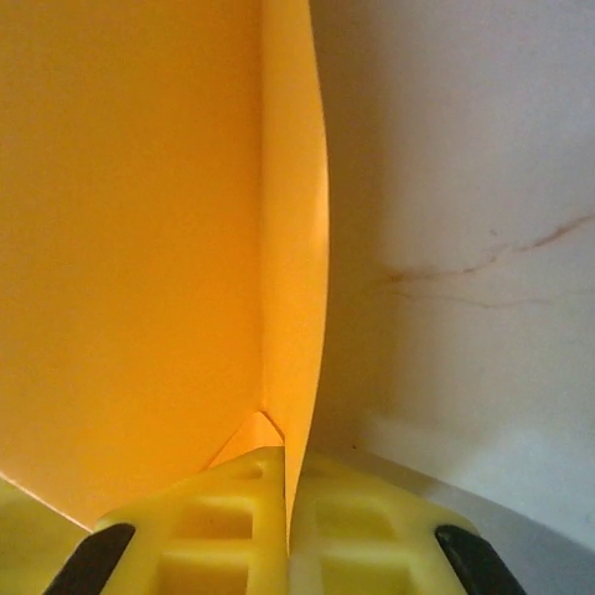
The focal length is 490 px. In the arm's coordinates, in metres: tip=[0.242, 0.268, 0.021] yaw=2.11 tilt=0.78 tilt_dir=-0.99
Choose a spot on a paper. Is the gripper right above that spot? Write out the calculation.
Paper: pixel (105, 226)
Spot straight below the gripper: (320, 444)
Error right in the image ≈ -0.028 m
Error up in the image ≈ 0.047 m
Image right, in the arm's axes = (cos(yaw), sin(yaw)) = (cos(2.11), sin(2.11)) = (-0.513, 0.858)
Image up, in the arm's axes = (-sin(yaw), cos(yaw)) = (-0.858, -0.513)
Move = error right · image right + error up · image up = -0.028 · (-0.513, 0.858) + 0.047 · (-0.858, -0.513) = (-0.026, -0.048) m
Goal = tip + move = (0.242, 0.268) + (-0.026, -0.048) = (0.216, 0.220) m
Length of the move = √((-0.026)² + (-0.048)²) = 0.055 m
Lined up (within 0.02 m)? 0.055 ≥ 0.02, so no
